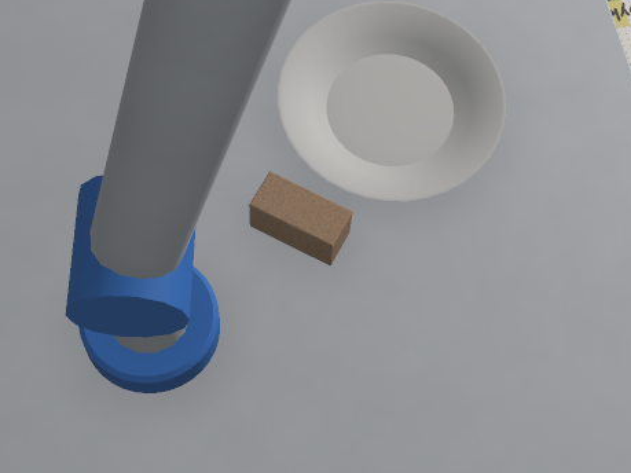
| depth reading for the plate at (x=391, y=101) | 41.3 inches. |
| depth reading for the box at (x=300, y=217) | 37.8 inches. |
| depth reading for pixel (x=391, y=198) | 39.0 inches. |
| depth reading for pixel (x=120, y=382) | 36.5 inches. |
